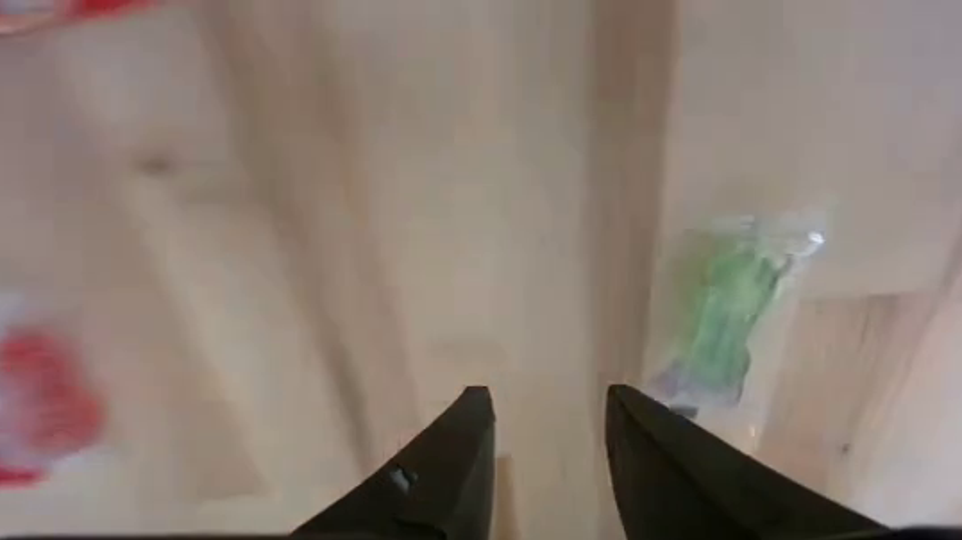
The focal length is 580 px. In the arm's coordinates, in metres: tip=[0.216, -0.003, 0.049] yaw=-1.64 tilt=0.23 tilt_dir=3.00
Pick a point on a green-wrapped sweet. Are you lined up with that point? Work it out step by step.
Green-wrapped sweet: pixel (725, 313)
Spot straight below the gripper: (551, 264)
Gap right in the picture ≈ 0.052 m
Gap up in the picture ≈ -0.017 m
Picture right, in the arm's axes = (cos(yaw), sin(yaw)) = (cos(-1.64), sin(-1.64)) = (-0.069, -0.998)
Picture up, in the arm's axes = (-sin(yaw), cos(yaw)) = (0.998, -0.069)
Move = gap right · picture right + gap up · picture up = 0.052 · (-0.069, -0.998) + (-0.017) · (0.998, -0.069) = (-0.021, -0.051) m
New position = tip + move = (0.216, -0.003) + (-0.021, -0.051) = (0.195, -0.054) m
Distance to move = √((-0.021)² + (-0.051)²) = 0.055 m
Lined up (within 0.02 m)? 0.055 ≥ 0.02, so no
